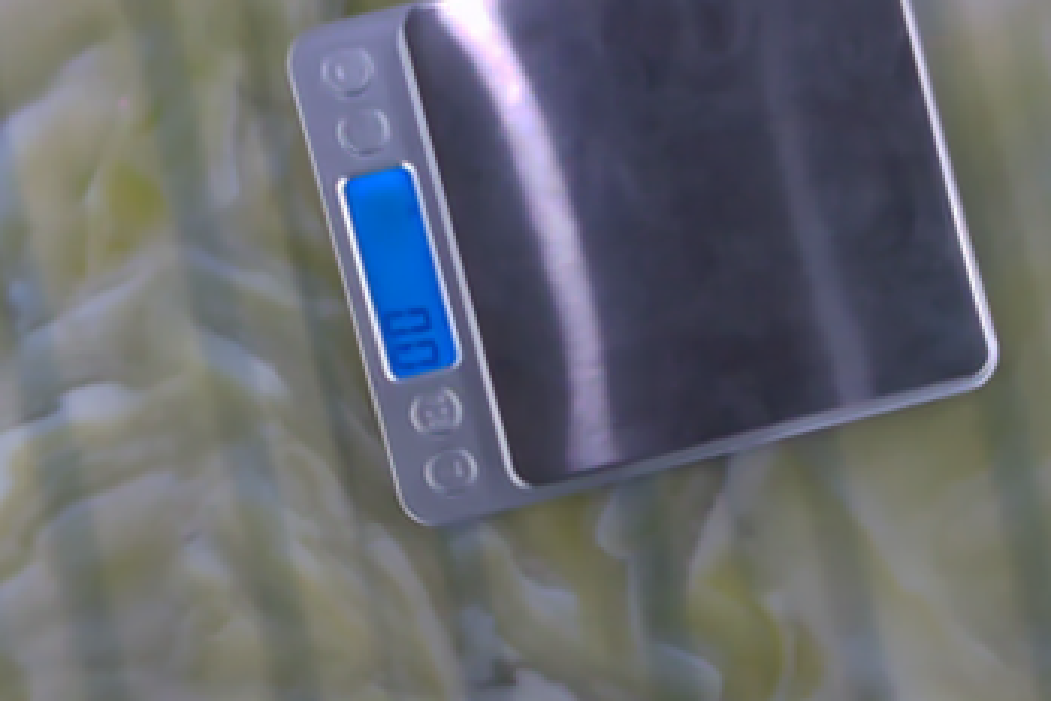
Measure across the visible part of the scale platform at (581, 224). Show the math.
Actual span: about 12.6 cm
Edges: (347, 284), (942, 134)
Span in pixels = sqrt((942 - 347)^2 + (284 - 134)^2) = 614 px
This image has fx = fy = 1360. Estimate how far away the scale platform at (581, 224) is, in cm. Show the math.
Depth = focal length * actual span / span in pixels = 1360 * 12.6 / 614 = 27.9 cm
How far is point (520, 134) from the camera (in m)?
0.280
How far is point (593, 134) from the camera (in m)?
0.280
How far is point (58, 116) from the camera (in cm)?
29.3
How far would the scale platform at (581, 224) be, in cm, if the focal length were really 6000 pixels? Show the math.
Depth = focal length * actual span / span in pixels = 6000 * 12.6 / 614 = 123.1 cm
